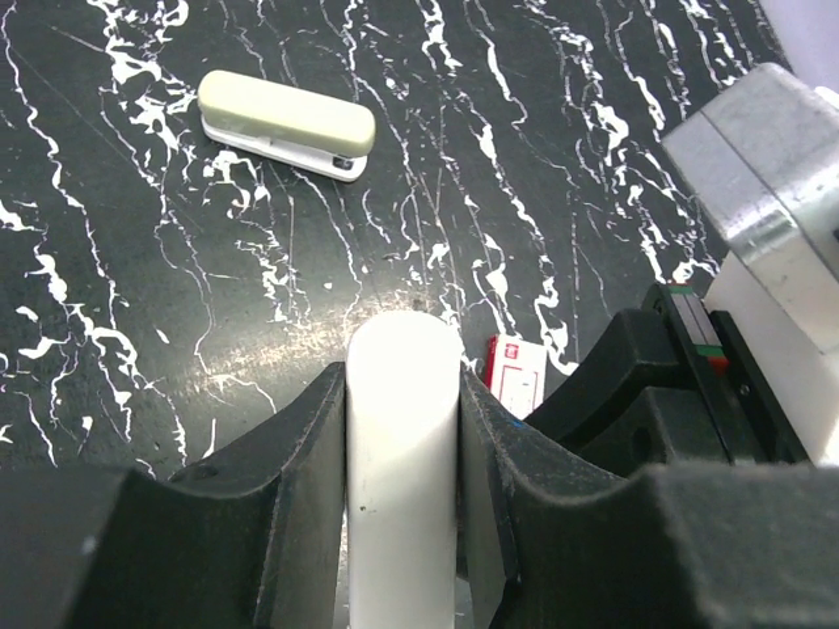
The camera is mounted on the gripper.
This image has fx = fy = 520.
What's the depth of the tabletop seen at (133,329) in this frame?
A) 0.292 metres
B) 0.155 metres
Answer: A)
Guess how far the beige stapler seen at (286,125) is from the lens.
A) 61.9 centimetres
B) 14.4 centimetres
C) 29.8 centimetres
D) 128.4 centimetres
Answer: C)
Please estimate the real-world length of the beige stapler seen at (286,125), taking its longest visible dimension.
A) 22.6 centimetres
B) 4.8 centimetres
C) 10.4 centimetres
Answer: C)
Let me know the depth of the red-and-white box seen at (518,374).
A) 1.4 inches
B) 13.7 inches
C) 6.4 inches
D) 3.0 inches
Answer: B)
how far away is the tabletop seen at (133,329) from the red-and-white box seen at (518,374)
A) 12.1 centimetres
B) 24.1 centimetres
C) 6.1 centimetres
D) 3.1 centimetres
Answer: B)
